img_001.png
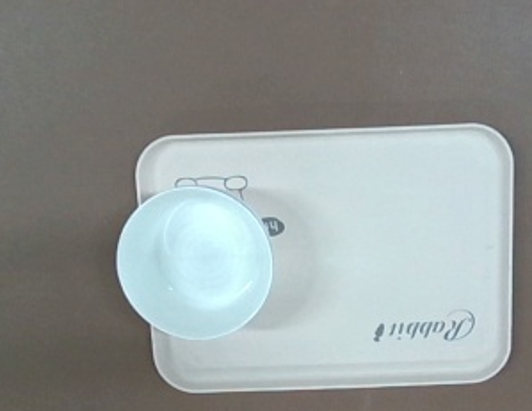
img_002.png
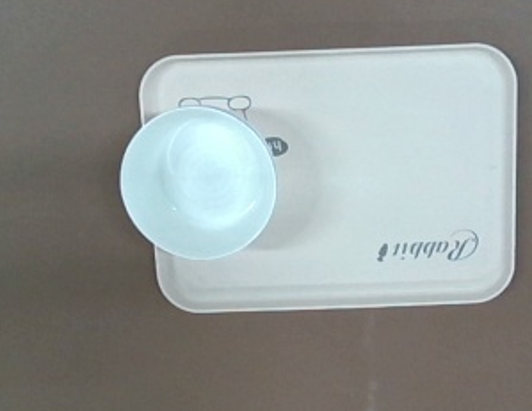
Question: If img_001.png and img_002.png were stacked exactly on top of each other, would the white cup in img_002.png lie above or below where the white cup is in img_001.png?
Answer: above

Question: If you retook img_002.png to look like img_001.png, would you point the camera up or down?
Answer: up

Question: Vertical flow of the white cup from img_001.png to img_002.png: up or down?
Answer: up

